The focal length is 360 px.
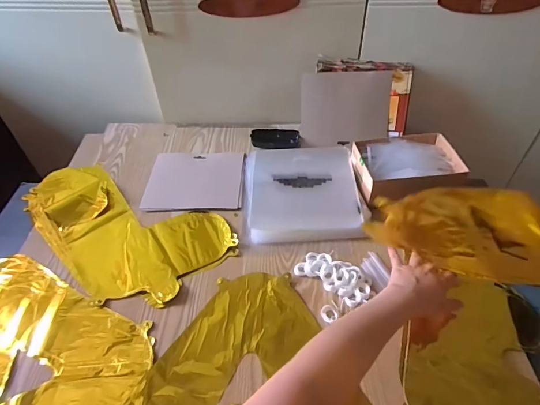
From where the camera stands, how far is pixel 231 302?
577 millimetres

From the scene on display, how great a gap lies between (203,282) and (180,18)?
53.9 cm

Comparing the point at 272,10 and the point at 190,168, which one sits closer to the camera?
the point at 272,10

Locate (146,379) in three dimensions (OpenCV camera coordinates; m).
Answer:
(-0.170, 0.244, 0.500)

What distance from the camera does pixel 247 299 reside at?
58.0cm

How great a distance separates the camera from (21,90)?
1.146 metres

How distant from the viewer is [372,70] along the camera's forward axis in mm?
785

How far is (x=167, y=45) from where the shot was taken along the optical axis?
79.8 cm

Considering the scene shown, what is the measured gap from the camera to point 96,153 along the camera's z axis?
859mm

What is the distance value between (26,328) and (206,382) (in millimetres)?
306

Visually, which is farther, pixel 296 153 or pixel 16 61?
pixel 16 61

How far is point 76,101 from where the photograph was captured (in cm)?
136.7

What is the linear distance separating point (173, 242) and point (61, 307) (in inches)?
7.97

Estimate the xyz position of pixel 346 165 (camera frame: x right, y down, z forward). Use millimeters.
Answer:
(156, -75, 745)

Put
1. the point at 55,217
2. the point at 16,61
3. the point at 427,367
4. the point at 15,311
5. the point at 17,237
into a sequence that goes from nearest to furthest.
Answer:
the point at 427,367 < the point at 15,311 < the point at 55,217 < the point at 17,237 < the point at 16,61

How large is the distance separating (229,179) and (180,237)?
0.227 metres

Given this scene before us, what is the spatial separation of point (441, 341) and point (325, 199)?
1.009 ft

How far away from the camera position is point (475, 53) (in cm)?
83.7

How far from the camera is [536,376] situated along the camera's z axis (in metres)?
0.490

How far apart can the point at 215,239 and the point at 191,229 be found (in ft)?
0.186

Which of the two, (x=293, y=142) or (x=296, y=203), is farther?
(x=293, y=142)

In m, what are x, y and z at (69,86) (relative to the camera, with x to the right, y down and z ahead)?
(-0.733, -0.425, 1.332)

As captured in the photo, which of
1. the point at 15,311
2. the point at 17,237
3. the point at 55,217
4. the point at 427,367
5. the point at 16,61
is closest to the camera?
the point at 427,367
